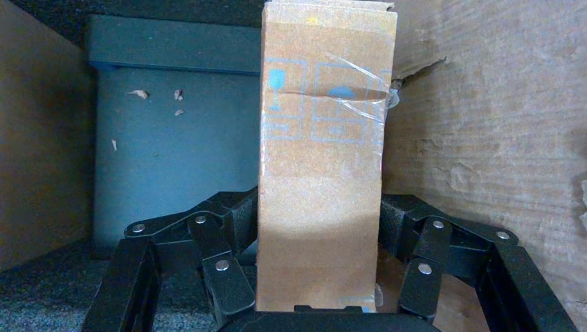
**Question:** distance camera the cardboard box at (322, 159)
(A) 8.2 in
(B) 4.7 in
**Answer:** B

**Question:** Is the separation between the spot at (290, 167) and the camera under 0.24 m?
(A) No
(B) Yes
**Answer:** B

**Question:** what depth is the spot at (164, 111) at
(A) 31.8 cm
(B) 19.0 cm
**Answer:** A

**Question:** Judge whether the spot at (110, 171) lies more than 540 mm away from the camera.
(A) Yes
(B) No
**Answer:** B

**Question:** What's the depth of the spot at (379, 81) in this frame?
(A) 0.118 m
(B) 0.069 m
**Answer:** A

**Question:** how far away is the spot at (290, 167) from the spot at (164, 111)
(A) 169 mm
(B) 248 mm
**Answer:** B

